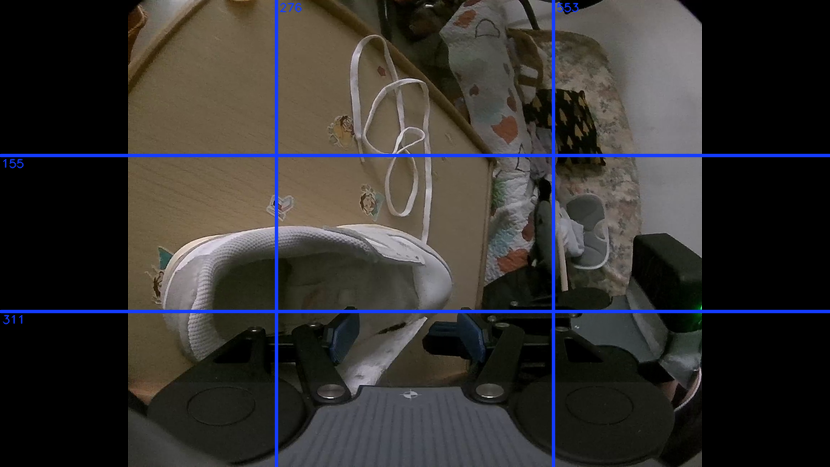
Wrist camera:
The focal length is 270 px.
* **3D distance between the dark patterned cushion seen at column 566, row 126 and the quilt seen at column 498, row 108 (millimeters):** 457
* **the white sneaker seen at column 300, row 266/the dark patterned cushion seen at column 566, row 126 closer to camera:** white sneaker
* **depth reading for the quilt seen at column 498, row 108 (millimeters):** 791
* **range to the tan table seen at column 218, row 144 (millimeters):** 137
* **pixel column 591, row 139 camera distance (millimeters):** 967
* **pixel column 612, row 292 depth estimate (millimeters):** 1045
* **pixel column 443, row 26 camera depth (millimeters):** 907
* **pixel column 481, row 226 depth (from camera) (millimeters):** 422
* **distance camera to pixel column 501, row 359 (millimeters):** 78
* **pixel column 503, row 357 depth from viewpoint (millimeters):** 79
